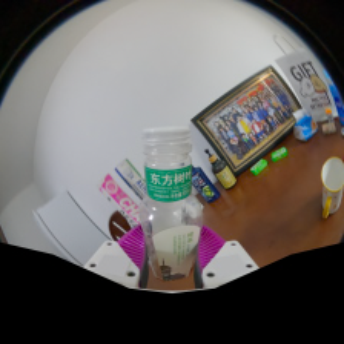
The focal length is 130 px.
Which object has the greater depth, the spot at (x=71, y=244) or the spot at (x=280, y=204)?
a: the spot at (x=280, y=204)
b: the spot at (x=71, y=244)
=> b
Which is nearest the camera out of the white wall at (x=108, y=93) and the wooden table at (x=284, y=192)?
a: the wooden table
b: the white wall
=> a
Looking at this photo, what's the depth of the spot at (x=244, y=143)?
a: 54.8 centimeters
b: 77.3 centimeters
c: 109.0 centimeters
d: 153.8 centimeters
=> a
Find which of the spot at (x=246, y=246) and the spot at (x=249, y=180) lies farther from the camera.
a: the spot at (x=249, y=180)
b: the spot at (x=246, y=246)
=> a
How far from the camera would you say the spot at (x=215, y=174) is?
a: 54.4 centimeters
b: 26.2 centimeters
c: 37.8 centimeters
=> a
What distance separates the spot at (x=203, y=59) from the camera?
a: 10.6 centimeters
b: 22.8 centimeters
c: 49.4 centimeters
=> c
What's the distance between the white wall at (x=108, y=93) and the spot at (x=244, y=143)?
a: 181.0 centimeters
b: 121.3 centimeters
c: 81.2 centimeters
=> c
